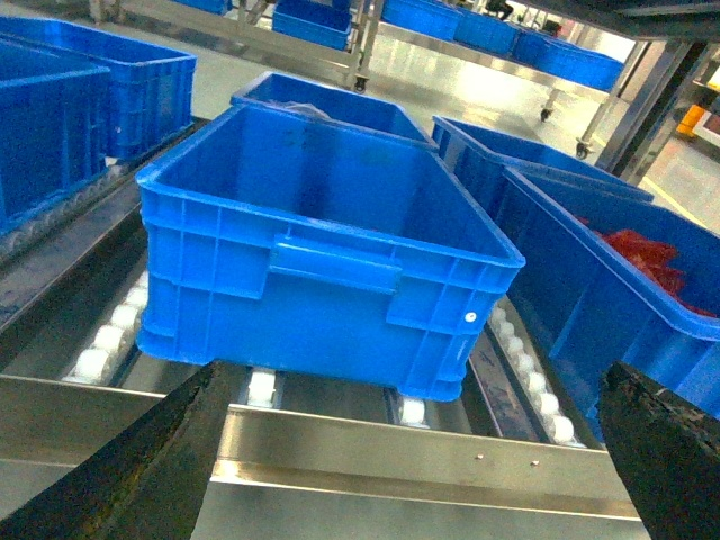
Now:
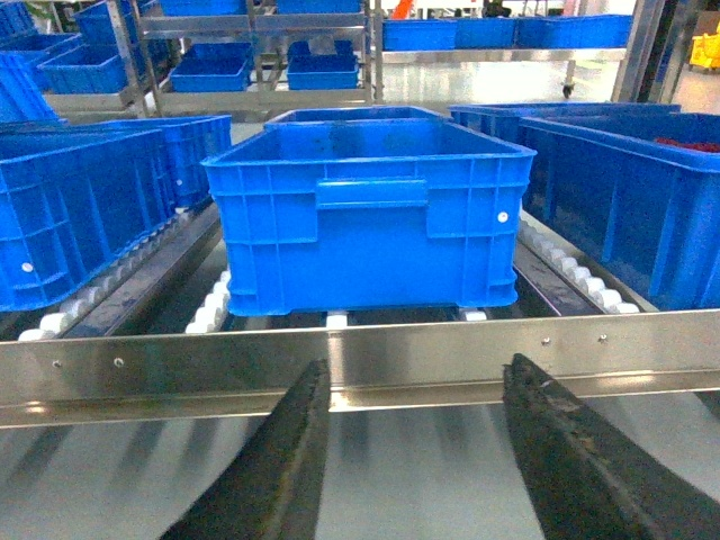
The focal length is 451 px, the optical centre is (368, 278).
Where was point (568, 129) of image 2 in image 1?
[552, 208]
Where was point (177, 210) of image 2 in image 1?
[107, 162]
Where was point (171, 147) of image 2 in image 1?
[116, 89]
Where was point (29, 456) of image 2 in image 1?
out of view
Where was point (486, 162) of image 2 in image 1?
[471, 262]
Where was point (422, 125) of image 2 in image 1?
[405, 147]
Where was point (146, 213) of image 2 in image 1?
[67, 168]
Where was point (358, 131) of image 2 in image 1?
[336, 135]
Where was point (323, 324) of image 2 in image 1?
[247, 380]
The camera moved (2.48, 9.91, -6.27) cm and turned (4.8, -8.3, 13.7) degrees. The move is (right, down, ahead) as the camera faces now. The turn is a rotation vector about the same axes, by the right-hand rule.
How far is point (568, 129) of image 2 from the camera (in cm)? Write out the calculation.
In image 1: (552, 208)
Lens distortion: small
Corrected for the turn = (552, 208) rotated by (-4.8, 8.3, -13.7) degrees = (610, 191)
Parallax in y = 191 - 129 = 62 px
Pixels from centre = 191 - 278 = -87 px
Depth = (focal length * move down - pixels from centre * move ahead) / parallax = (451 * 9.91 - (-87) * (-6.27)) / 62 = (4469.41 - 545.49) / 62 = 3923.92 / 62 = 63.3 cm
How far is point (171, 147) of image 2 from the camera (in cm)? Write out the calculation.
In image 1: (116, 89)
Lens distortion: small
Corrected for the turn = (116, 89) rotated by (-4.8, 8.3, -13.7) degrees = (171, 194)
Parallax in y = 194 - 147 = 47 px
Pixels from centre = 194 - 278 = -84 px
Depth = (focal length * move down - pixels from centre * move ahead) / parallax = (451 * 9.91 - (-84) * (-6.27)) / 47 = (4469.41 - 526.68) / 47 = 3942.73 / 47 = 83.9 cm
